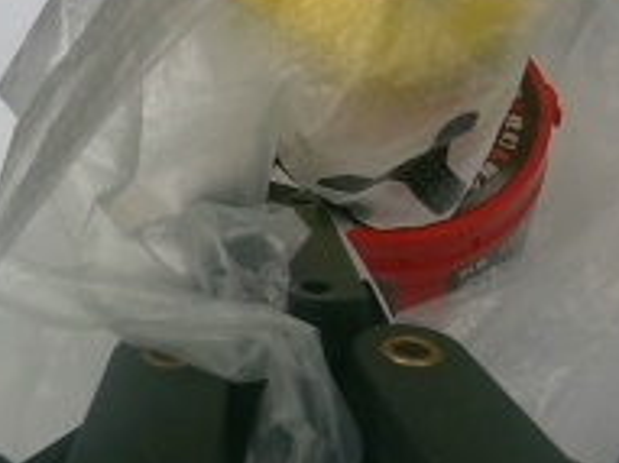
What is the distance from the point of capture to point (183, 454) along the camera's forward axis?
59mm

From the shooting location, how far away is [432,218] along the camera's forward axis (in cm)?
13.4

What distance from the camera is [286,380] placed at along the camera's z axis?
0.078 m

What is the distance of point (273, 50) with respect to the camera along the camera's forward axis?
0.364 ft

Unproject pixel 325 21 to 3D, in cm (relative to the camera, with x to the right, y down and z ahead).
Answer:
(0.2, -3.2, 11.0)

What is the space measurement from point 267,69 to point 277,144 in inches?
0.46

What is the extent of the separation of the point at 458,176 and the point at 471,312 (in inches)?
3.01

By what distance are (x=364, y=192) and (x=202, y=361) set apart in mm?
57

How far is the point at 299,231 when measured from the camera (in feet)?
0.330

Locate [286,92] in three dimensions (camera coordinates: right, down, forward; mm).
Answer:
(-4, -21, 111)

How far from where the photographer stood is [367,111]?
0.367 feet

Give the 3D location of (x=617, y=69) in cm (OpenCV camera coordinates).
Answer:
(9.3, -4.9, 23.3)

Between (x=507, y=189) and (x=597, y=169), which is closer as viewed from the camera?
(x=507, y=189)

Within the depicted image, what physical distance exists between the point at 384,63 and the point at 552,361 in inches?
4.47

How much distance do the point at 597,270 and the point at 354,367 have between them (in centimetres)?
14.5

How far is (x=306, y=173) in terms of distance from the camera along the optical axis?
118mm

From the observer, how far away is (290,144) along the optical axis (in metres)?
0.114

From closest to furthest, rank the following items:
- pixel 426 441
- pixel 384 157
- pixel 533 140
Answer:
pixel 426 441 < pixel 384 157 < pixel 533 140

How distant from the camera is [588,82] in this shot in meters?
0.235

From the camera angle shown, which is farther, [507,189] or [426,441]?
[507,189]

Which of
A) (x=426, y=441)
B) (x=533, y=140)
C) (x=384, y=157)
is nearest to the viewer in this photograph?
(x=426, y=441)

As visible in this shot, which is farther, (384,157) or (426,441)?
(384,157)

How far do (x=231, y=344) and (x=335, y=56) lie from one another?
52mm
